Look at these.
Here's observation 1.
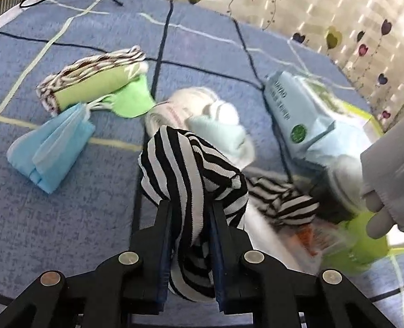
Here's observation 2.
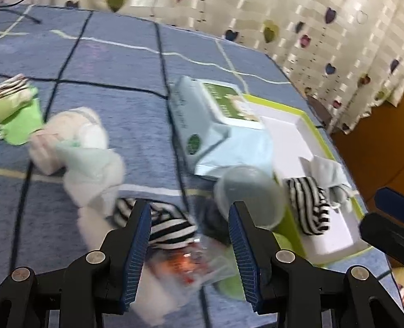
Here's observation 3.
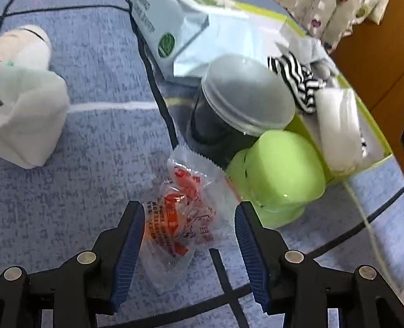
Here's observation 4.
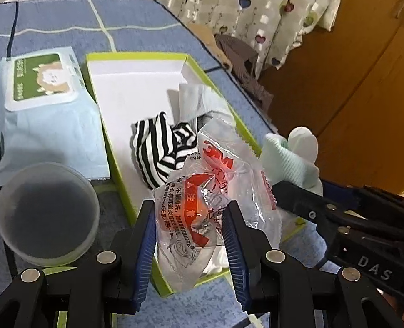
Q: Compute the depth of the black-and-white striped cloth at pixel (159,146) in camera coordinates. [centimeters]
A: 23.5 centimetres
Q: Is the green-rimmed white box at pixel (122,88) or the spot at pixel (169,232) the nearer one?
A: the spot at pixel (169,232)
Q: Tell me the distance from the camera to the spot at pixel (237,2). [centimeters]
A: 77.2 centimetres
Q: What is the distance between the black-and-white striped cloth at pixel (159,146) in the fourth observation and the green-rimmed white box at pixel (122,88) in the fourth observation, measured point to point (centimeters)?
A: 11.9 centimetres
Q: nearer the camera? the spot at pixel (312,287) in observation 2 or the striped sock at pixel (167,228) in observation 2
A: the spot at pixel (312,287) in observation 2
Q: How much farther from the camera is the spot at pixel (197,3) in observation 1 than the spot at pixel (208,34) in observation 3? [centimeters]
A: 35.8 centimetres
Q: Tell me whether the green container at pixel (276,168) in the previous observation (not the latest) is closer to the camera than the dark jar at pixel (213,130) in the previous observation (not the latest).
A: yes
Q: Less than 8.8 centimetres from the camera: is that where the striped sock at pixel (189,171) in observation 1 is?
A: no
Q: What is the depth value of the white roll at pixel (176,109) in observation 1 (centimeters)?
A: 22.5 centimetres
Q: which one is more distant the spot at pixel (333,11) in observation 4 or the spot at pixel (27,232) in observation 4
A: the spot at pixel (333,11) in observation 4
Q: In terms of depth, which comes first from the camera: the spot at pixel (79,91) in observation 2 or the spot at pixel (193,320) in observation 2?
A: the spot at pixel (193,320) in observation 2
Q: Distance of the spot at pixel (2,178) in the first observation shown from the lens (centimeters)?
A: 16.6 centimetres
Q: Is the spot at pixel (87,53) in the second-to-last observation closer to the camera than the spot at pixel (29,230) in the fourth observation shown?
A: no
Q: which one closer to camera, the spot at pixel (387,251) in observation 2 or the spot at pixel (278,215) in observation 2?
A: the spot at pixel (387,251) in observation 2
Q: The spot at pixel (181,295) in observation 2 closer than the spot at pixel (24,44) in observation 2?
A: yes
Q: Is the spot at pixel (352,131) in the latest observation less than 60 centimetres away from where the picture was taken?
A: no
